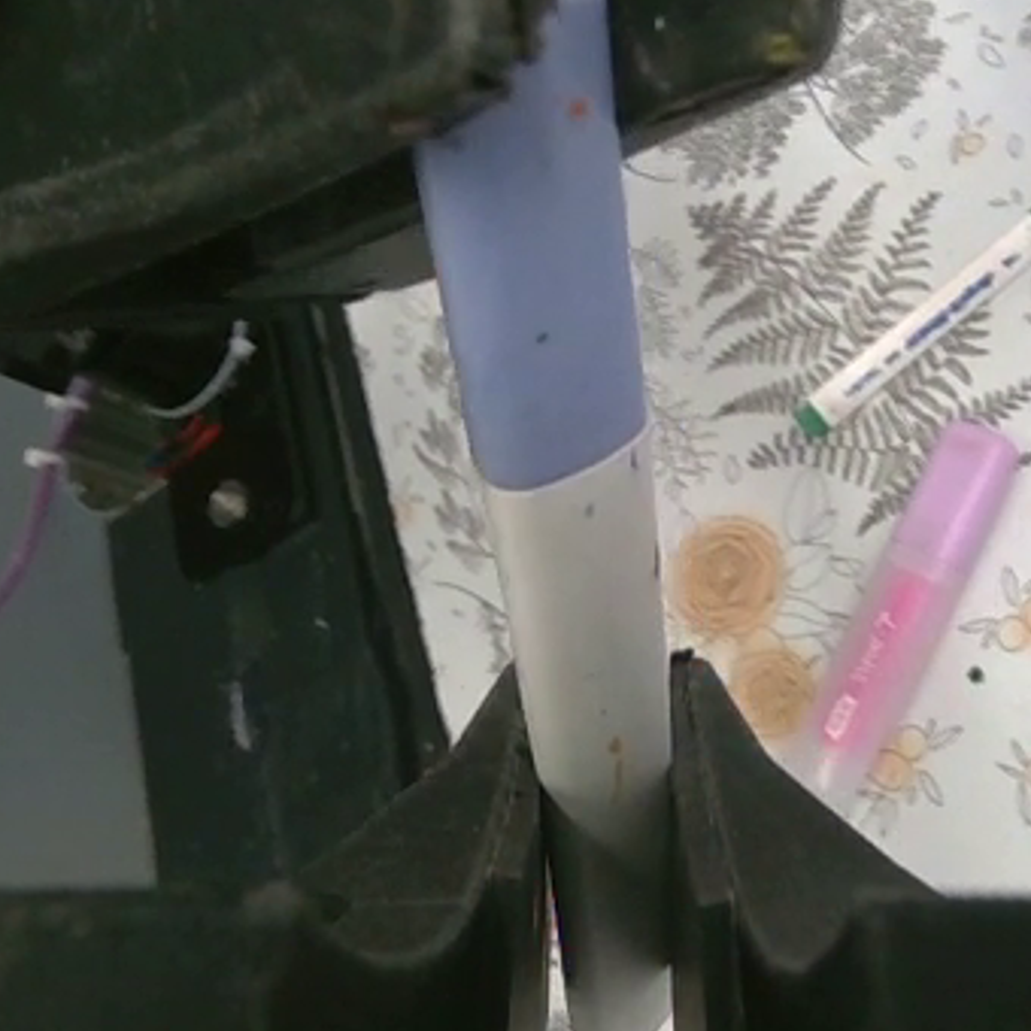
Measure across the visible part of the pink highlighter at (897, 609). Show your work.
Actual size ≈ 2.2 cm
Endpoints: (869, 596), (940, 630)
Size in pixels = √((940 − 869)² + (630 − 596)²) = 79 px
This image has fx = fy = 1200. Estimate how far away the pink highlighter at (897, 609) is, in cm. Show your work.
Depth = focal length × actual size ÷ size in pixels = 1200 × 2.2 ÷ 79 = 33.4 cm
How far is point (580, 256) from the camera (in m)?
0.079
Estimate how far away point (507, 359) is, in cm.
8.4
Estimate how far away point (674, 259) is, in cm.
42.5
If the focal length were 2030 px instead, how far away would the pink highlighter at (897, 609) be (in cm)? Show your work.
Depth = focal length × actual size ÷ size in pixels = 2030 × 2.2 ÷ 79 = 56.5 cm
